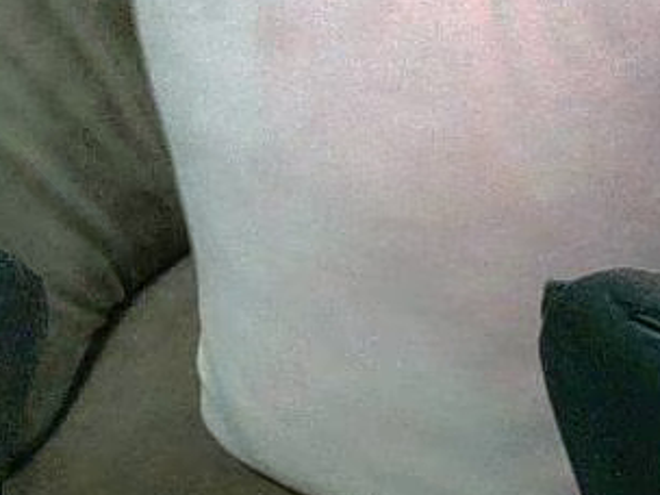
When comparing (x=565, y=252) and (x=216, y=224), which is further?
(x=216, y=224)

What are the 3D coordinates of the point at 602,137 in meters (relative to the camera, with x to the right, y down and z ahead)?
(0.082, -0.033, 0.279)

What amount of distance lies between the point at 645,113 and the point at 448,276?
0.09 m

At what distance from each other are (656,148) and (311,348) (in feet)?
0.55

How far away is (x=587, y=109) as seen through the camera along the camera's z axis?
276 mm

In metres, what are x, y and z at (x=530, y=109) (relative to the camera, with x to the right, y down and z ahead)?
(0.061, -0.042, 0.281)

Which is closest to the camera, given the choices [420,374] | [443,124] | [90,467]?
[443,124]

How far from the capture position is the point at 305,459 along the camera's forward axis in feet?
1.47

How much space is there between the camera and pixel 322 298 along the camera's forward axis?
1.181ft

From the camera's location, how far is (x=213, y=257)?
0.39m

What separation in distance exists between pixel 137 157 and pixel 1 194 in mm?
121

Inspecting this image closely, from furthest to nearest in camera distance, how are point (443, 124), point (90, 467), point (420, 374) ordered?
point (90, 467) > point (420, 374) > point (443, 124)

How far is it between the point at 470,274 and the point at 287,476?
20.5 centimetres

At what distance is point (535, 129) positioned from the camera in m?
0.28

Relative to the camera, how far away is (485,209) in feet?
0.99

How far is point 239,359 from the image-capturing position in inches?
16.58

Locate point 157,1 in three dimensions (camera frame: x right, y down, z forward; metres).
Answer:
(-0.065, -0.093, 0.326)

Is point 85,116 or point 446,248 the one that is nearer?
point 446,248

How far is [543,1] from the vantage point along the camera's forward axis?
0.27 m

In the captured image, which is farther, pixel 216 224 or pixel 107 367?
pixel 107 367

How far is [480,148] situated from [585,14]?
52mm

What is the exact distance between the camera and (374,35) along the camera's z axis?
11.30 inches
